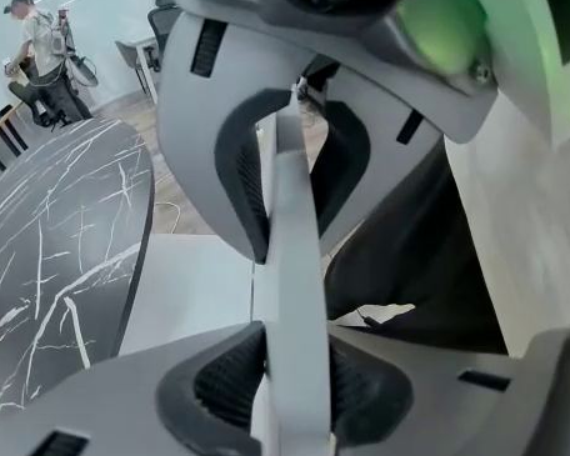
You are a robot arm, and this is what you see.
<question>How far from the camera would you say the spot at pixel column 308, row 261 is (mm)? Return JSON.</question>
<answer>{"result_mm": 74}</answer>
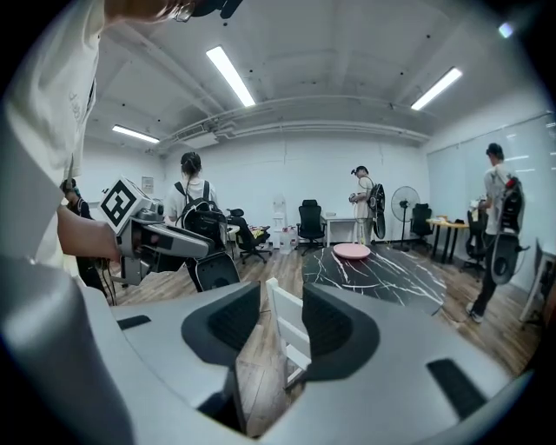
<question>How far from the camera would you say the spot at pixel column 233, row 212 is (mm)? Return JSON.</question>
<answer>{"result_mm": 2069}</answer>
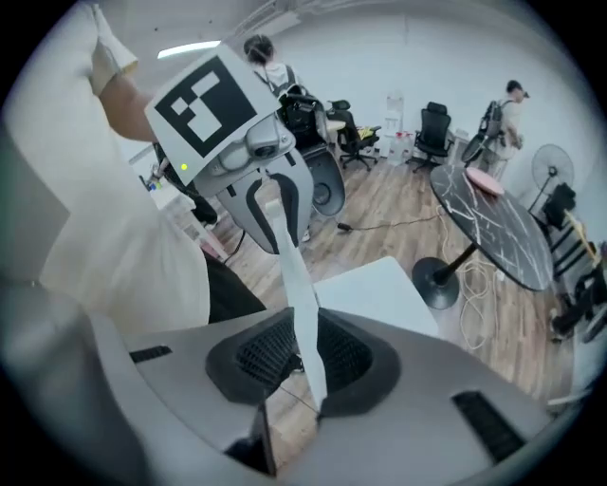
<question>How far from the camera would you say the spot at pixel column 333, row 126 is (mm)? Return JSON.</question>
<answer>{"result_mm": 1342}</answer>
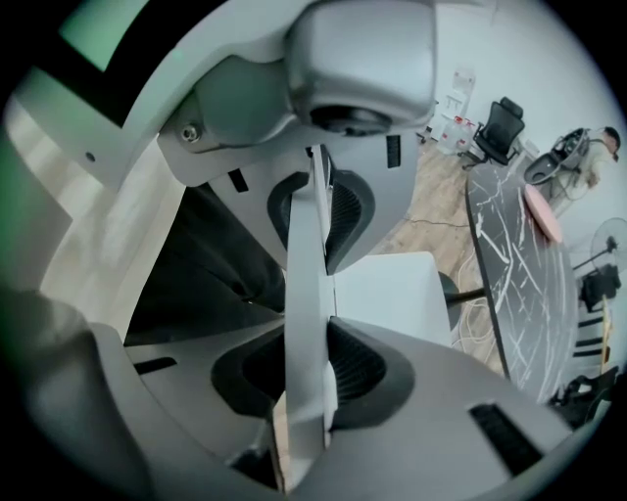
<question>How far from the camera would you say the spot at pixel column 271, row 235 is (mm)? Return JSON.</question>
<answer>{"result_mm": 103}</answer>
